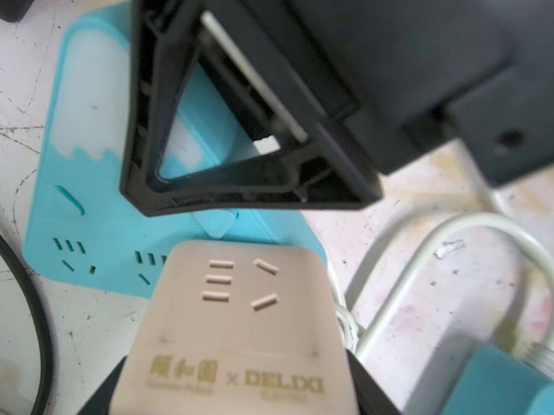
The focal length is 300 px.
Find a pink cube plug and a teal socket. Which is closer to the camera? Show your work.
Pink cube plug: at (229, 333), depth ≈ 7.3 cm
Teal socket: at (101, 215), depth ≈ 12.5 cm
Comparison: 7.3 < 12.5
Closer to the camera: pink cube plug
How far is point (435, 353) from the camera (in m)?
0.18
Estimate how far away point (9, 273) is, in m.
0.21
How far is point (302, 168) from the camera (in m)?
0.07
